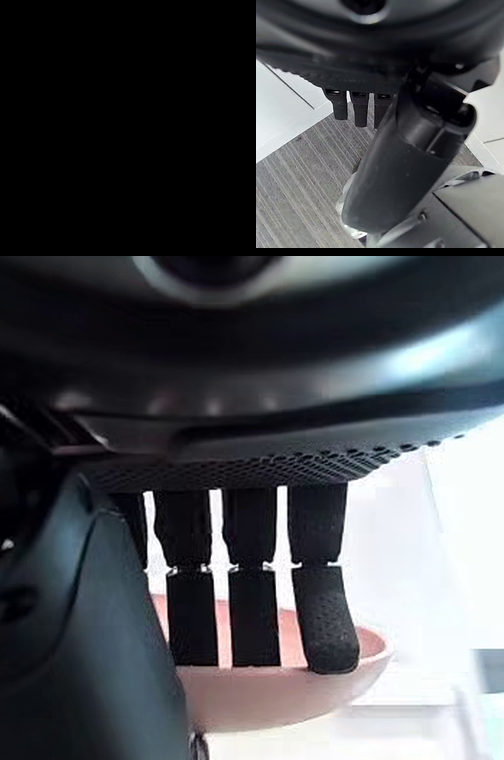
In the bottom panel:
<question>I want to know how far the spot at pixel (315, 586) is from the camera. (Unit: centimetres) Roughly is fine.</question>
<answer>That's 14 cm.</answer>
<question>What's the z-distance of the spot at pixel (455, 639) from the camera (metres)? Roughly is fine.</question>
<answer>0.81 m from the camera.</answer>
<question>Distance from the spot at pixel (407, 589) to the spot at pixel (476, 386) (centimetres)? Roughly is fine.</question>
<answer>Somewhere around 83 cm.</answer>
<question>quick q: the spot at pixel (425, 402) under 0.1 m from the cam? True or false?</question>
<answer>True.</answer>
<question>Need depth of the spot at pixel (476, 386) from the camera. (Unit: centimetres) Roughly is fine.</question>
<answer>Its depth is about 6 cm.</answer>
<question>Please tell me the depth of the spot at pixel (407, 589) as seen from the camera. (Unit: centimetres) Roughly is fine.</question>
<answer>About 83 cm from the camera.</answer>
